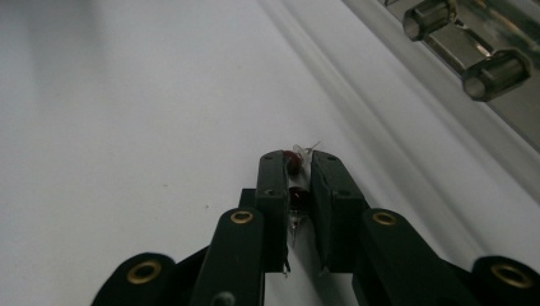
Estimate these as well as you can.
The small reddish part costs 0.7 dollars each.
Taking depth into account, what's the distance between the spot at x=412, y=212 and the spot at pixel x=293, y=161? Report lengths in mm. Answer: About 51 mm.
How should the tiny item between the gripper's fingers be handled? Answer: Hold it with a light, steady grip, because it is very small and has thin, delicate-looking parts.
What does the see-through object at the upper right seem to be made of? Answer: Clear plastic, it seems
If I'm looking through this camera, how far away is the spot at x=322, y=278? Report lengths in mm. Answer: About 100 mm.
Estimate how far from the lens the spot at pixel x=293, y=161 is. Report lengths in mm. Answer: About 96 mm.
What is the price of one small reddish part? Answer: One small reddish part costs 0.7 dollars.
What's the depth of the spot at x=496, y=18 in this frame? Report lengths in mm. Answer: About 68 mm.
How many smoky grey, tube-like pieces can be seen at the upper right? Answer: There are two of them.
